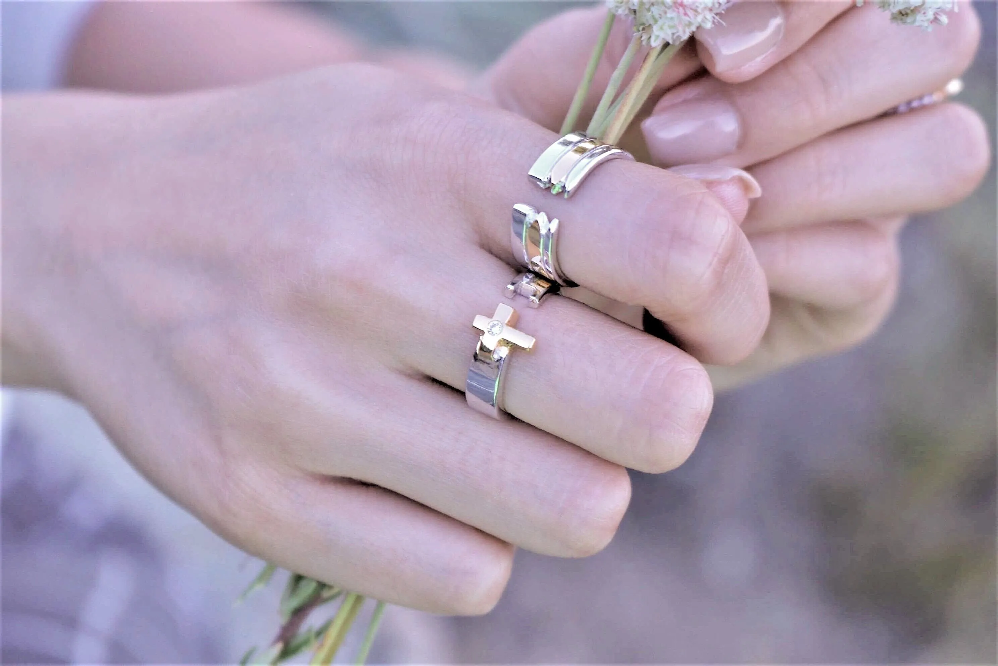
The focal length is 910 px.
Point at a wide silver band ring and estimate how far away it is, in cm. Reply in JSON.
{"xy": [501, 344], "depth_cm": 12.4}
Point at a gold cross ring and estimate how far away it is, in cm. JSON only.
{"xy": [502, 330], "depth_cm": 12.4}
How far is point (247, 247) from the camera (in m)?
0.145
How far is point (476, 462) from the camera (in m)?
0.131
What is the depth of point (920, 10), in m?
0.119
